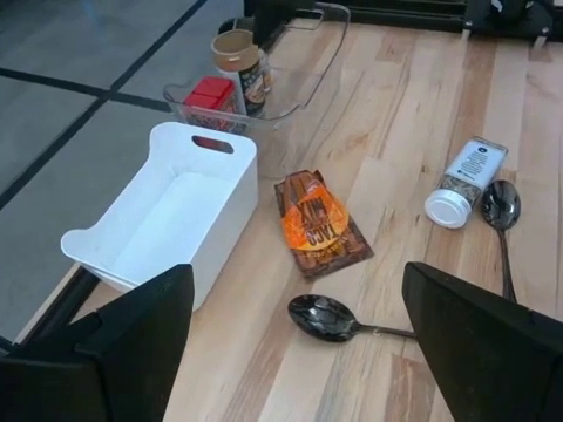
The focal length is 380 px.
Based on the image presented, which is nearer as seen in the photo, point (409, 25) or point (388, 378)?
point (388, 378)

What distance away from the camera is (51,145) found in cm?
198.4

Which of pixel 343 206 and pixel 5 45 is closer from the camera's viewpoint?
pixel 343 206

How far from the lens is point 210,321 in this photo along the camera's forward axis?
0.39 metres

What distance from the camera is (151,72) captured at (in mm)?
2315

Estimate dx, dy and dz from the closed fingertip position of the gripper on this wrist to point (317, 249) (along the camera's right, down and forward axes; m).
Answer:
(0.032, 0.022, 0.311)

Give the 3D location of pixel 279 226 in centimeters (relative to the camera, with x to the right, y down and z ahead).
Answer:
(-0.3, 1.9, 44.7)

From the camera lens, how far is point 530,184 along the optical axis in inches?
17.57

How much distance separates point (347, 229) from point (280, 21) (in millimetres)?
247

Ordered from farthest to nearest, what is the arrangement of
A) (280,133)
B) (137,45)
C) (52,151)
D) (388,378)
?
(137,45), (52,151), (280,133), (388,378)

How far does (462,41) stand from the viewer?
24.78 inches

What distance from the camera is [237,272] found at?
416mm

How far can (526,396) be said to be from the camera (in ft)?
0.21

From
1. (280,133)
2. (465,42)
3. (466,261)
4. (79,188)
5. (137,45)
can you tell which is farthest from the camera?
(137,45)

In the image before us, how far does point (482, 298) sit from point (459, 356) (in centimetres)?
1.4

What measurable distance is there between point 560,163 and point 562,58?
0.22 m

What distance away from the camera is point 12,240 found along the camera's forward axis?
1621 mm

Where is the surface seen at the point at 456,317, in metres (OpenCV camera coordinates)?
(0.038, 0.023, 0.083)

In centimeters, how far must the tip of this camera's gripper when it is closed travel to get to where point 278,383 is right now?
27.1

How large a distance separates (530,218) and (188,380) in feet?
1.30

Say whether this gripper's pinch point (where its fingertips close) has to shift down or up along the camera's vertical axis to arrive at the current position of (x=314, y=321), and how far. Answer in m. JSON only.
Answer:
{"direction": "down", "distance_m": 0.081}

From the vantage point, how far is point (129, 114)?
82.09 inches

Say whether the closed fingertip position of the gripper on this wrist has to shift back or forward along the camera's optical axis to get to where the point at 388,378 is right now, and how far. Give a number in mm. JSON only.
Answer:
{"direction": "forward", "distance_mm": 228}

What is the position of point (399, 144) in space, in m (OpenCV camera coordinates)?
(0.155, -0.087, 0.506)

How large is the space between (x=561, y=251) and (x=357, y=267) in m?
0.21

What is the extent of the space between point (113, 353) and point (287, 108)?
21.43 inches

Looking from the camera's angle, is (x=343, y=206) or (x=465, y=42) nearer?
(x=343, y=206)
